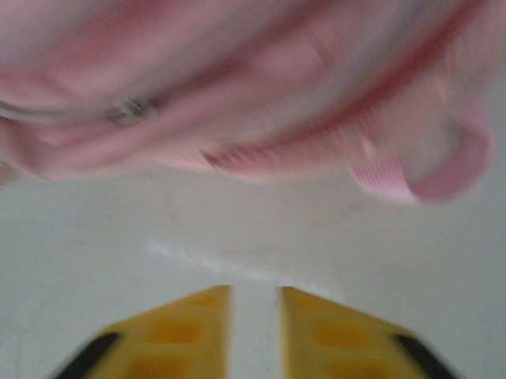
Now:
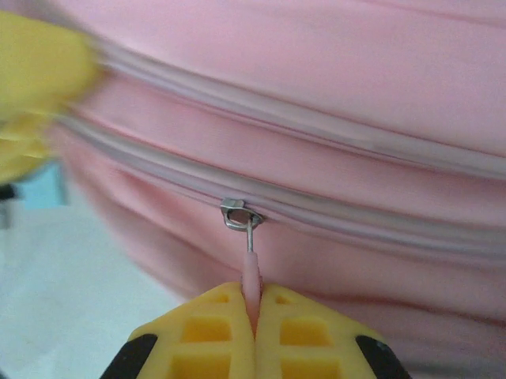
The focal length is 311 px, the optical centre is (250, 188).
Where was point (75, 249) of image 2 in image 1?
out of view
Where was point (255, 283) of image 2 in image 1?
moved
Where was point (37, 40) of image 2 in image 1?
out of view
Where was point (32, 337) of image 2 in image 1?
out of view
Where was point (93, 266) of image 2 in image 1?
out of view
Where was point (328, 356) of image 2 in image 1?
on the gripper
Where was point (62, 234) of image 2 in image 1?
out of view
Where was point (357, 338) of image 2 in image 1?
on the gripper
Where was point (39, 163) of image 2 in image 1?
out of view
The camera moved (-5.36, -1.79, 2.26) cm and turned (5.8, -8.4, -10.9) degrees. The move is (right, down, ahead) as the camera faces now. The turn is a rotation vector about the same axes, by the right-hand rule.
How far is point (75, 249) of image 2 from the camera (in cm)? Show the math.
Match in image 1: out of view, so can't triangulate
Depth by eye ≈ 24.1 cm
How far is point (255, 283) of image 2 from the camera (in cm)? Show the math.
Match in image 1: it moved, so can't triangulate
Depth by eye ≈ 8.4 cm
